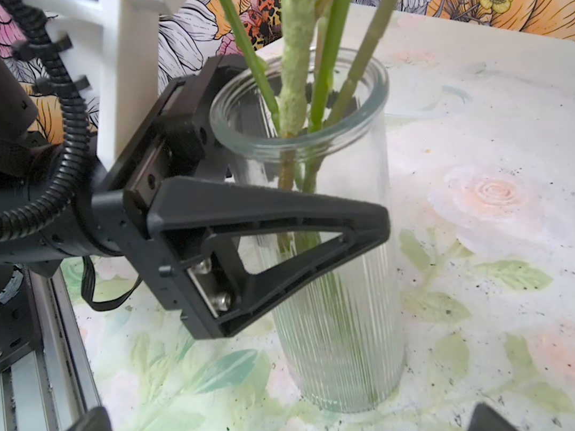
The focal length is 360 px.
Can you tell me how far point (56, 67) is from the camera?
0.122 meters

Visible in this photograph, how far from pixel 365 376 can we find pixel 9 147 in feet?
0.691

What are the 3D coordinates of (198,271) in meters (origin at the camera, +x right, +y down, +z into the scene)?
(-0.032, 0.020, 0.130)

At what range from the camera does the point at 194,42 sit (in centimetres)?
70.1

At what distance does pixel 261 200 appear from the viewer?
0.121 metres

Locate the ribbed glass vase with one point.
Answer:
(340,314)

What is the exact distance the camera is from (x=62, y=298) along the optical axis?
1.210ft

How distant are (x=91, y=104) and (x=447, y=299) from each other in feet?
0.881

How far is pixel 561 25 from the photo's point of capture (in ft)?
1.734

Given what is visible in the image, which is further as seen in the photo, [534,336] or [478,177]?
[478,177]

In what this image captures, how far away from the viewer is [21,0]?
0.110m

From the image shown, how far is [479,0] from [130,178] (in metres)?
0.689

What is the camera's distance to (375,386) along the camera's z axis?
0.223 m

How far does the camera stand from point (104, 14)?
0.111 metres

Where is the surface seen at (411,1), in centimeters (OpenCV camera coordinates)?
(24.6, -39.4, 71.1)

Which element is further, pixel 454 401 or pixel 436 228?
pixel 436 228

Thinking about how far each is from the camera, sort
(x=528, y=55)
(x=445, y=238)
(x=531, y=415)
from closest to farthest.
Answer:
(x=531, y=415)
(x=445, y=238)
(x=528, y=55)

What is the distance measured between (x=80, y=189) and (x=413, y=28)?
659mm
